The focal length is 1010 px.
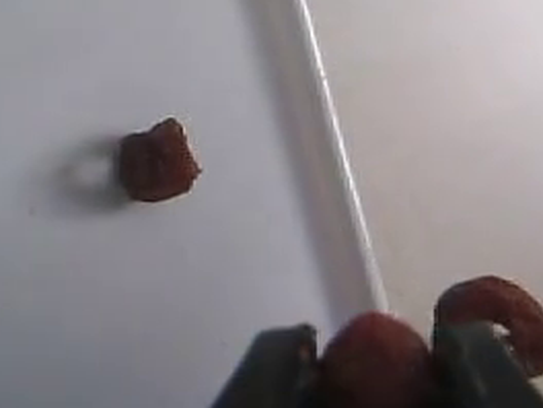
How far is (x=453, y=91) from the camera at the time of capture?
0.419 metres

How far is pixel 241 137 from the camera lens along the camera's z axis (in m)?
0.358

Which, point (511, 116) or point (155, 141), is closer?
point (155, 141)

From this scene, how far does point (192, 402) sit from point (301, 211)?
0.253ft

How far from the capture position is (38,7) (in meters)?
0.314

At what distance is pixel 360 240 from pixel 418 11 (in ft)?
0.326

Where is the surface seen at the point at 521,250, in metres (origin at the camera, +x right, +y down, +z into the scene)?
(0.111, 0.021, 0.444)

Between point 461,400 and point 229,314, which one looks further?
point 229,314

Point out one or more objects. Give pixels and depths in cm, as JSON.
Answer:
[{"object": "date", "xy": [373, 382], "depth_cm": 10.7}]

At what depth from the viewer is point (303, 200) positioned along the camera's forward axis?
0.373 meters

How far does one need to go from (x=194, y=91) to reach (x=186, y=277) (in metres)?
0.063

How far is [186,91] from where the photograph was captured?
34.4cm

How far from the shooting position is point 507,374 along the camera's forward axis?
100 millimetres

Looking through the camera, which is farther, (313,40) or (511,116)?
(511,116)

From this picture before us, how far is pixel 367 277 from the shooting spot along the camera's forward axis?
0.384 metres

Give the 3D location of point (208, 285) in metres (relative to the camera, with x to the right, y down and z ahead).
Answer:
(-0.021, 0.027, 0.352)

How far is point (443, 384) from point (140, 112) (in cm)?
23.9

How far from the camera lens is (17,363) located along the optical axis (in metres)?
0.315
